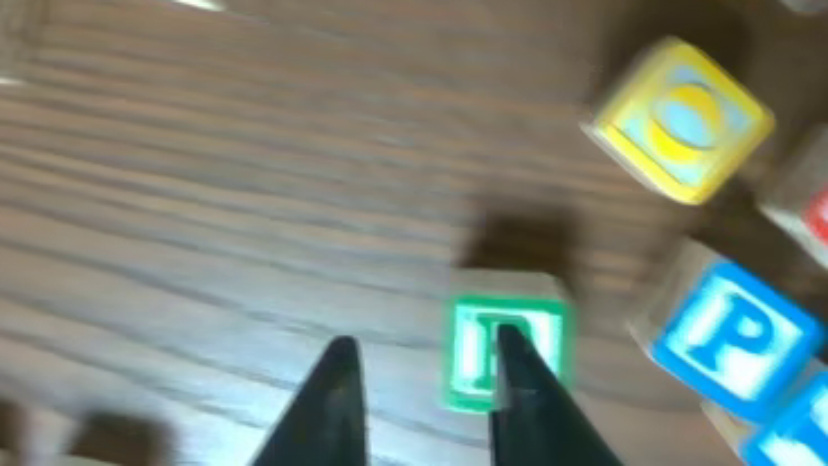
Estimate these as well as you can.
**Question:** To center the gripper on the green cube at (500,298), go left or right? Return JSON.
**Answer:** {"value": "right"}

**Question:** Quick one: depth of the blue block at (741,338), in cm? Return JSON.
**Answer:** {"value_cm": 17}

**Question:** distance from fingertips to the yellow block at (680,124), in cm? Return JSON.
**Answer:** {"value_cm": 11}

